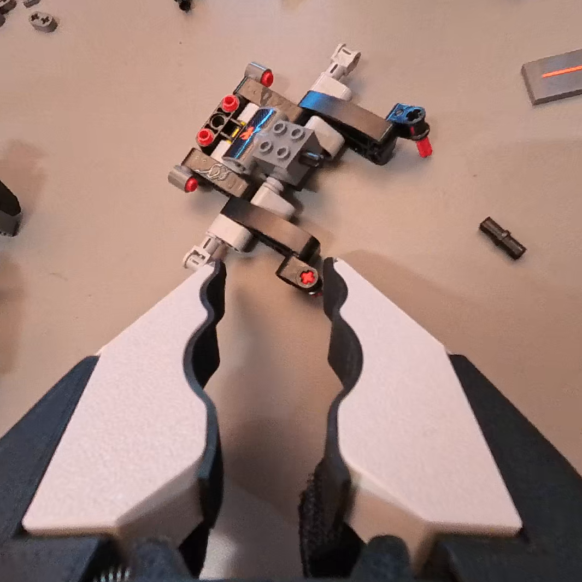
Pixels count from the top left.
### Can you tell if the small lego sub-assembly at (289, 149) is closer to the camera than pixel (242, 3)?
yes

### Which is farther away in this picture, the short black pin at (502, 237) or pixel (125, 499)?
the short black pin at (502, 237)

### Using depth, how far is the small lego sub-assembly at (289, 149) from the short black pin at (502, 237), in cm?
about 7.4 cm

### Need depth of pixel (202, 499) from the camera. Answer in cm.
about 7.1 cm

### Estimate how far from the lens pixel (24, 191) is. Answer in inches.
about 7.8 in

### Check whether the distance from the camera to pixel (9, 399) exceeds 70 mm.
yes

